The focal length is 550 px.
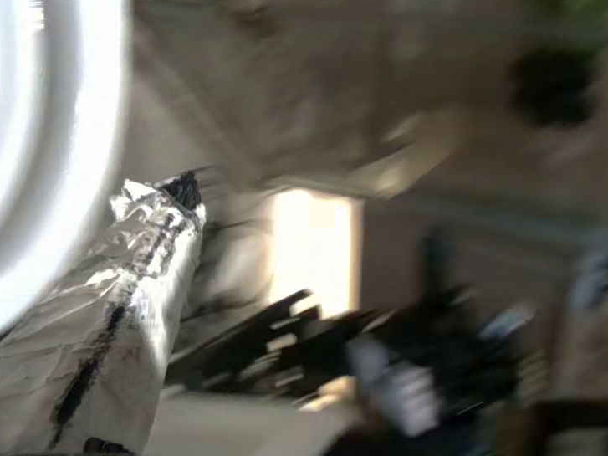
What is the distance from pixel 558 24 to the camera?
1.499 meters

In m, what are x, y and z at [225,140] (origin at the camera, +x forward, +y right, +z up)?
(1.102, -0.152, 0.174)

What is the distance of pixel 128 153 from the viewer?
0.992m

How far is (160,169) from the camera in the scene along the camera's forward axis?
1.045m

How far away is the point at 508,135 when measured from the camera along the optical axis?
1659mm

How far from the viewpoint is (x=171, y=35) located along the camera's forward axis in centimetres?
91.1

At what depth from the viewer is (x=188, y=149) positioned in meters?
1.091

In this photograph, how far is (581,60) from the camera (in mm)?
1489

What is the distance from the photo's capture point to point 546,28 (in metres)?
1.518

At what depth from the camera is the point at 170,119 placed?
1052mm
